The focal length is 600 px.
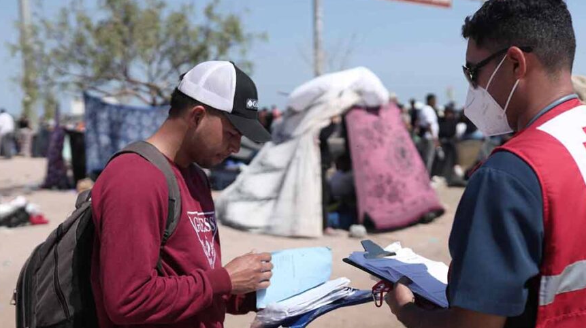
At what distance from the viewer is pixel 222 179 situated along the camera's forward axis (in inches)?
505

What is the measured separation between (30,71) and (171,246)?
1216 centimetres

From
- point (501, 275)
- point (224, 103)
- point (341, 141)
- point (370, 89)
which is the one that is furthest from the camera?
point (341, 141)

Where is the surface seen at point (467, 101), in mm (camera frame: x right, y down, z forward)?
(505, -180, 1737)

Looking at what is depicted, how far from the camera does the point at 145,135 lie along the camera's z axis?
11949 millimetres

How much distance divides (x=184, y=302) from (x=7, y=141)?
73.1ft

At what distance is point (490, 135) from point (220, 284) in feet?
3.10

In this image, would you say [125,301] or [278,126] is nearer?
[125,301]

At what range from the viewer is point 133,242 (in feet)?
5.56

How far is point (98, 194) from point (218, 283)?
45 centimetres

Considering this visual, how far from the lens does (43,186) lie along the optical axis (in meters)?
14.5

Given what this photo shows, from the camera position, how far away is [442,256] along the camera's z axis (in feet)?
24.9

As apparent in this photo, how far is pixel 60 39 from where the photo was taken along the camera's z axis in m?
12.7

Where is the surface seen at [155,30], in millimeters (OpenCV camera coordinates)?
(-2810, -2735, 12499)

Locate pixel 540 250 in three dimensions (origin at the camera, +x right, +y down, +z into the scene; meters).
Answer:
(0.53, 0.19, 1.27)

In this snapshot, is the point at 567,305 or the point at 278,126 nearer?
the point at 567,305

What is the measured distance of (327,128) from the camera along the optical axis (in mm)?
9125

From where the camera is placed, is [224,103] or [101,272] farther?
[224,103]

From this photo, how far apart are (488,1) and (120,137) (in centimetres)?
1149

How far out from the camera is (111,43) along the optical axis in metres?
12.2

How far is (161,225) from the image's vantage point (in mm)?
1792

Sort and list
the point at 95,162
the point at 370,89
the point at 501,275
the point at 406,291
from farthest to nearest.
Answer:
the point at 95,162 → the point at 370,89 → the point at 406,291 → the point at 501,275

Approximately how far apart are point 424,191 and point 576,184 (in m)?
8.56
